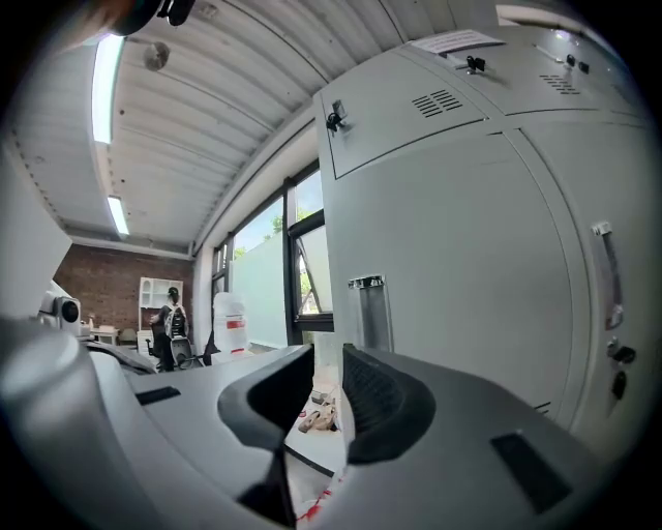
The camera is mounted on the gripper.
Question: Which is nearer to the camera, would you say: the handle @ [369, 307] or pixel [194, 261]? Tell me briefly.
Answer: I'd say the handle @ [369, 307].

